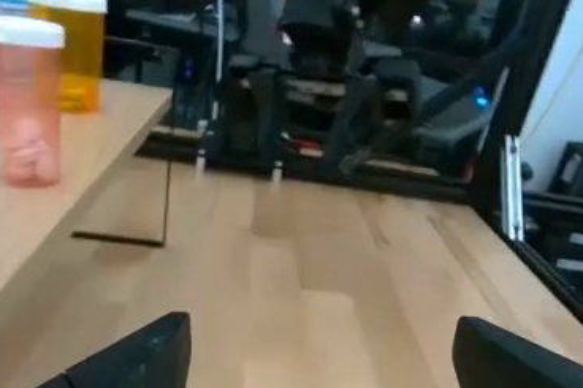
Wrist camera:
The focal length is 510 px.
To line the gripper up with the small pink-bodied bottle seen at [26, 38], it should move 10.3 cm to the left and 6.5 cm up.
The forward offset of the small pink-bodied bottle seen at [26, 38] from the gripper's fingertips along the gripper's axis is 10.5 cm.
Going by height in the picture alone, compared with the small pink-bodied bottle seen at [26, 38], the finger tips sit lower.
